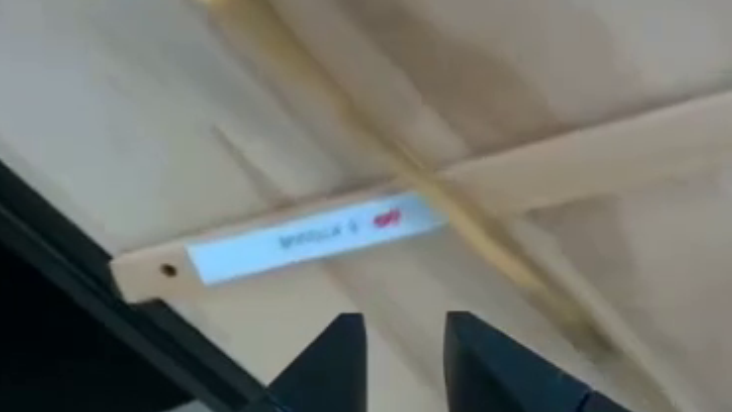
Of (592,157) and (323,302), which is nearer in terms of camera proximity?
(592,157)

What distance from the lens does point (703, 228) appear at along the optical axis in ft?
0.548

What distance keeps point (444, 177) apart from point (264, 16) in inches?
2.32

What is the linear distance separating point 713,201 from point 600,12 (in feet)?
0.186

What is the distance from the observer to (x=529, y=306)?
17.9 centimetres

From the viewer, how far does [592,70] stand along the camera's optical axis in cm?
15.4

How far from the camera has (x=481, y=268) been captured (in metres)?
0.176

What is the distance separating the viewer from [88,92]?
0.165 metres

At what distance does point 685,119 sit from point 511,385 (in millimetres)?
106

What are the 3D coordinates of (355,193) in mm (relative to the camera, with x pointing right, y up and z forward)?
(-3, 3, 171)

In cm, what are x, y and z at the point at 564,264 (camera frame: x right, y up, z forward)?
(5.3, -1.6, 17.4)

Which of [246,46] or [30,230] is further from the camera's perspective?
[30,230]

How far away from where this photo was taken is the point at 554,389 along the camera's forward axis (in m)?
0.077

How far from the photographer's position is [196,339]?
19.4 centimetres

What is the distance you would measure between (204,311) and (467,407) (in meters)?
0.114

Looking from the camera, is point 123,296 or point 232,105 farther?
point 123,296

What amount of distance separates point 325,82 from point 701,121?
91 millimetres

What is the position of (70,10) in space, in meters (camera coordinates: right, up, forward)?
(-0.072, 0.047, 0.157)

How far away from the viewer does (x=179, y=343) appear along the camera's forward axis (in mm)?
195

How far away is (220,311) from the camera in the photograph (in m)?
0.188
